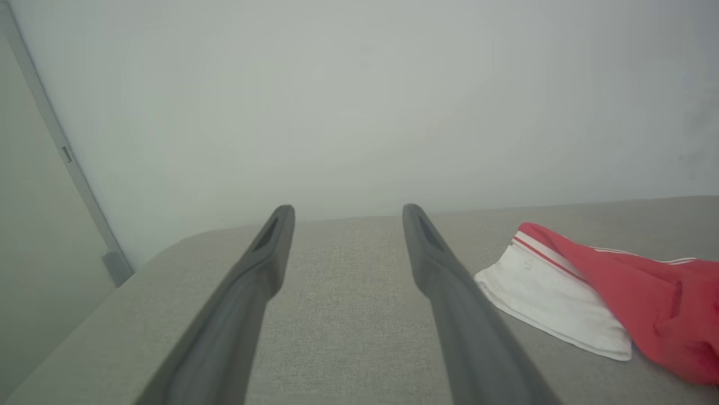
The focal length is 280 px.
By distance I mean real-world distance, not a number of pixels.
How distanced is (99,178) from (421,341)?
0.84 metres

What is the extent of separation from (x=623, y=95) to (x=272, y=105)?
0.74 m

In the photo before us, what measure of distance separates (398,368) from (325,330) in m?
0.08

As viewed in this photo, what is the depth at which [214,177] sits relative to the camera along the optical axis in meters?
0.66

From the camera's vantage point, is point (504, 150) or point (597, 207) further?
point (504, 150)

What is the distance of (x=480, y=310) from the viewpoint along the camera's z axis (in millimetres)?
62

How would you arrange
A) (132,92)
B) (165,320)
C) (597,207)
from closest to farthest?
(165,320) → (597,207) → (132,92)

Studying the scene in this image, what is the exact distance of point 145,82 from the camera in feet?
1.87

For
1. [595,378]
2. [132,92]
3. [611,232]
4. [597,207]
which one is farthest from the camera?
[132,92]

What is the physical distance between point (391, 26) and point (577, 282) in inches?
19.92

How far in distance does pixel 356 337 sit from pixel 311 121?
17.85 inches

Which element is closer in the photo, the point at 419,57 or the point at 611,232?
the point at 611,232

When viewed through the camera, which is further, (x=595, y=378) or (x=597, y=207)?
(x=597, y=207)

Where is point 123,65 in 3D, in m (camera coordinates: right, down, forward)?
(-0.494, -0.274, 0.557)

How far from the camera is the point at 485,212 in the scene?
47.2 cm

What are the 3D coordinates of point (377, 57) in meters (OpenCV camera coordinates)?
(0.041, -0.272, 0.538)

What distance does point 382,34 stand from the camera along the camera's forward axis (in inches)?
20.57

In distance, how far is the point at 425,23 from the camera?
0.51 m

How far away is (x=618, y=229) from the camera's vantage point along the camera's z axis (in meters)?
0.38

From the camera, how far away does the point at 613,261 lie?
26.9 centimetres

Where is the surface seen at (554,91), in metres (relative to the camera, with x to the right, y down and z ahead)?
(0.403, -0.211, 0.546)

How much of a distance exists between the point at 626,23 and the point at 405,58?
1.414 ft

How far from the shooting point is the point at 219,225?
2.331 feet
